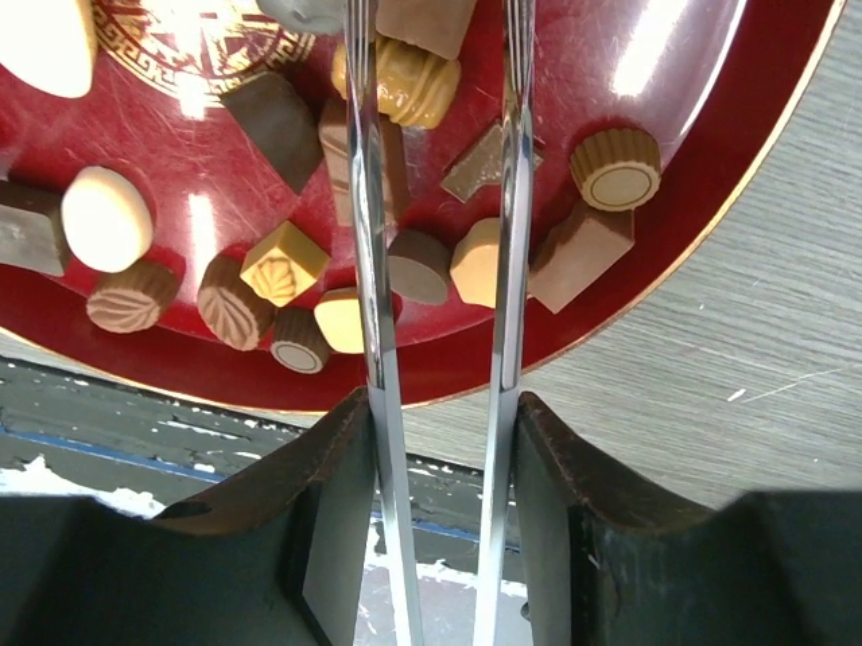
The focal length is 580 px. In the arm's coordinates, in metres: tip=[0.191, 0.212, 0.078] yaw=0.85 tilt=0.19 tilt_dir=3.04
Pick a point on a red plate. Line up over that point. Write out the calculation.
Red plate: at (633, 54)
Where the gripper would land: (460, 282)
Gap right in the picture ~ 0.043 m
Gap up in the picture ~ 0.068 m
Picture right, in the arm's axes = (cos(yaw), sin(yaw)) = (cos(0.85), sin(0.85)) = (0.660, 0.751)
Picture up, in the arm's axes = (-sin(yaw), cos(yaw)) = (-0.751, 0.660)
Move = gap right * picture right + gap up * picture up = 0.043 * (0.660, 0.751) + 0.068 * (-0.751, 0.660) = (-0.023, 0.077) m
Goal = tip + move = (0.191, 0.212) + (-0.023, 0.077) = (0.168, 0.289) m
Distance to move = sqrt((-0.023)**2 + 0.077**2) = 0.080 m
Lined up before moving (within 0.02 m)? 0.080 >= 0.02, so no
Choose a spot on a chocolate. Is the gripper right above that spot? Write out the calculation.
Chocolate: at (10, 209)
Where the gripper would land: (460, 282)
Gap right in the picture ~ -0.144 m
Gap up in the picture ~ 0.020 m
Picture right, in the arm's axes = (cos(yaw), sin(yaw)) = (cos(0.85), sin(0.85)) = (0.660, 0.751)
Picture up, in the arm's axes = (-sin(yaw), cos(yaw)) = (-0.751, 0.660)
Move = gap right * picture right + gap up * picture up = -0.144 * (0.660, 0.751) + 0.020 * (-0.751, 0.660) = (-0.110, -0.095) m
Goal = tip + move = (0.191, 0.212) + (-0.110, -0.095) = (0.081, 0.117) m
Distance to move = sqrt((-0.110)**2 + (-0.095)**2) = 0.145 m
Lined up (within 0.02 m)? 0.145 >= 0.02, so no
